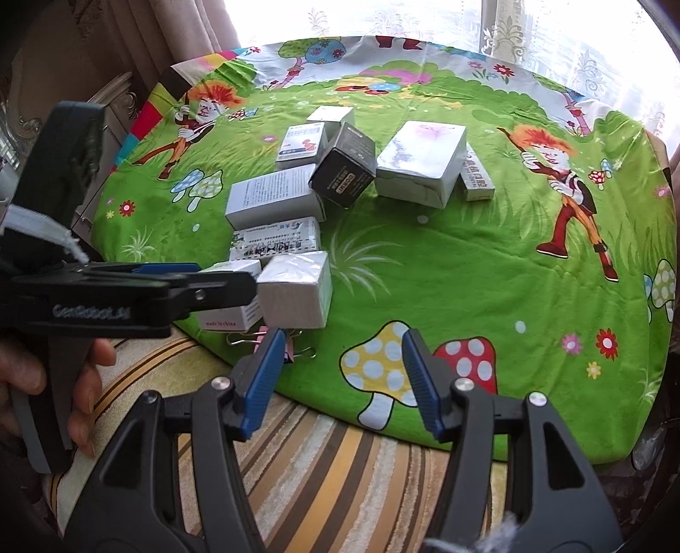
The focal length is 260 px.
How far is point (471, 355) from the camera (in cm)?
15.9
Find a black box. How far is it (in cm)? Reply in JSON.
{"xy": [345, 169], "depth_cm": 18.3}
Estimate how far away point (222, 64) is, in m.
0.409
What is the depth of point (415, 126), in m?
0.231
